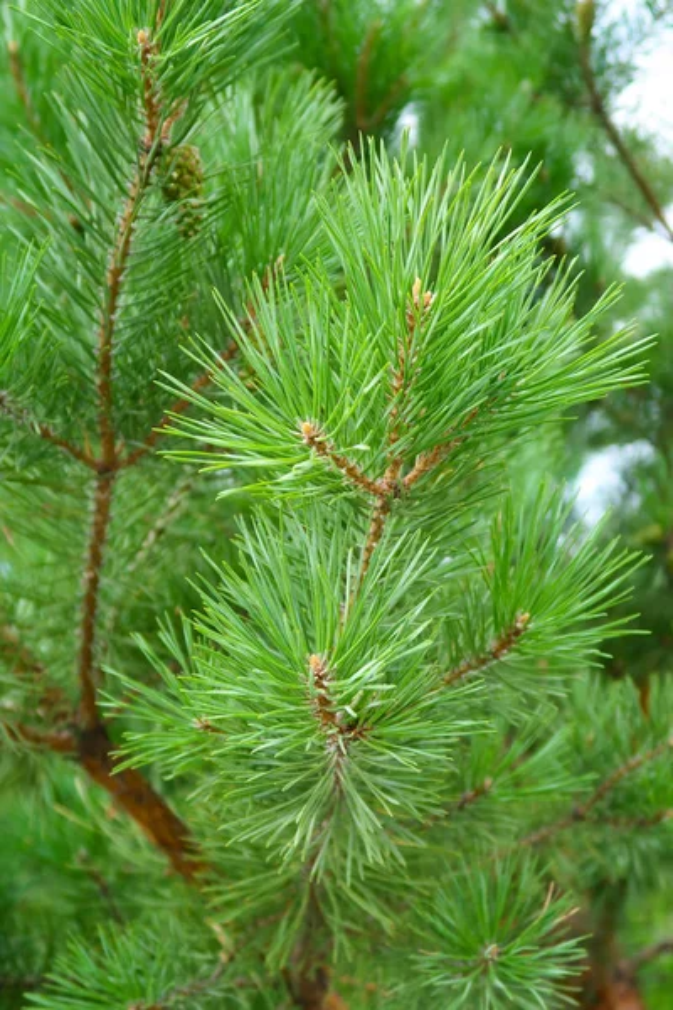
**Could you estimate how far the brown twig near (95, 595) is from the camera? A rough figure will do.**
86 cm

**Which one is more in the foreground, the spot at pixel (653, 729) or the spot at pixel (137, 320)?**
the spot at pixel (137, 320)

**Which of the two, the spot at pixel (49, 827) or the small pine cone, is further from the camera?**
the spot at pixel (49, 827)

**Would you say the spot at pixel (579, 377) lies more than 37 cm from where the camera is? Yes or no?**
yes

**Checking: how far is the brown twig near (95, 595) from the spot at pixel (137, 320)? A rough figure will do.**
16 cm

